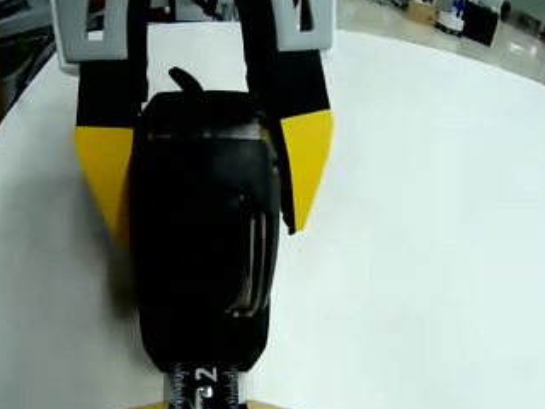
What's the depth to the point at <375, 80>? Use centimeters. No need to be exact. Estimated at 35 cm.
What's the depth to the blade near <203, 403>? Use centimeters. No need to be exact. Estimated at 11 cm.
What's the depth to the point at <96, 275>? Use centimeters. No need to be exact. Estimated at 15 cm.
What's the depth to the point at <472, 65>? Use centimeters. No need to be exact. Estimated at 50 cm.
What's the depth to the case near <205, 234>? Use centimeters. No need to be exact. Estimated at 10 cm.
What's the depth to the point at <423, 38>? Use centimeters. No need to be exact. Estimated at 305 cm.
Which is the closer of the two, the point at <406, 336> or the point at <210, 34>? Should be the point at <406, 336>.
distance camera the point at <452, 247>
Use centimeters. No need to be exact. The point at <452, 247> sits about 20 cm away.
